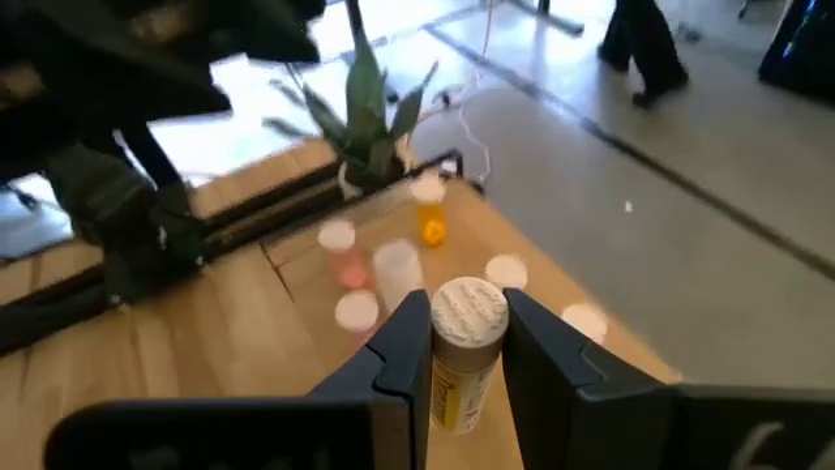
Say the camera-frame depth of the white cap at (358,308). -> 26.7 cm.
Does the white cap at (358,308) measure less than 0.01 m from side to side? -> No.
